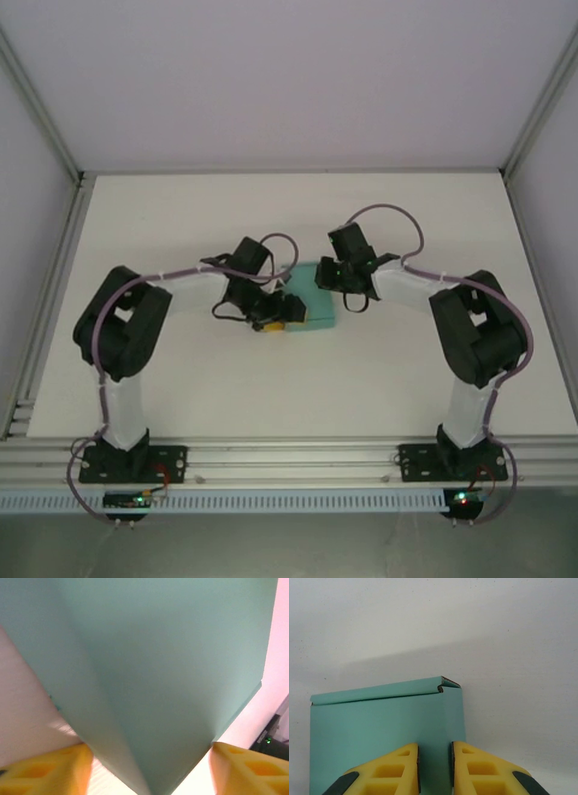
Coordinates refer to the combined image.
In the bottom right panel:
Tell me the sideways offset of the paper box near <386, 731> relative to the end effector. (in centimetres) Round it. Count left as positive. +3
